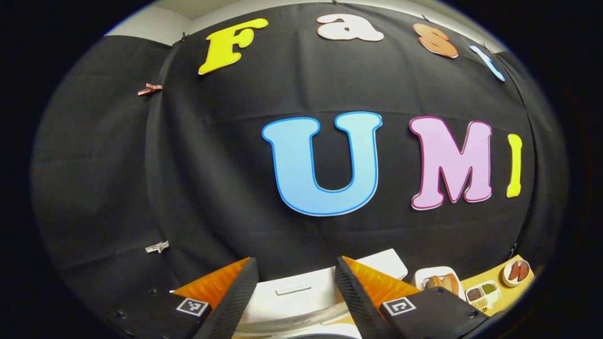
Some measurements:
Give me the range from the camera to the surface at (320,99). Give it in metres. 0.467 m
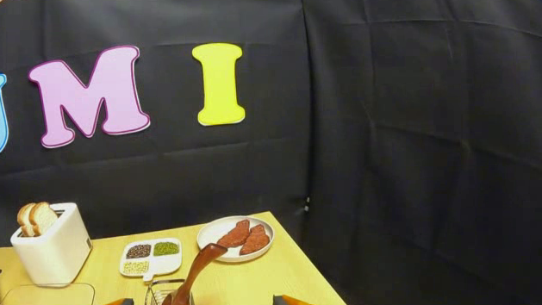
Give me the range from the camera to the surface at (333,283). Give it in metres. 1.011 m
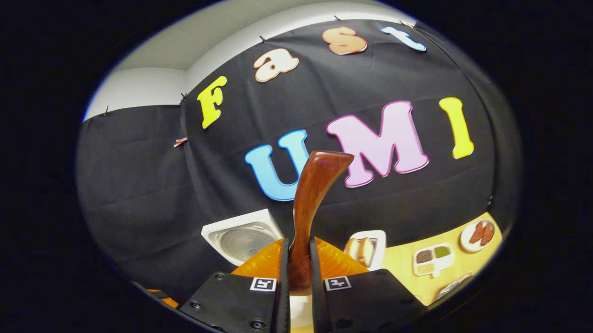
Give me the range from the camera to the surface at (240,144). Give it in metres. 0.705 m
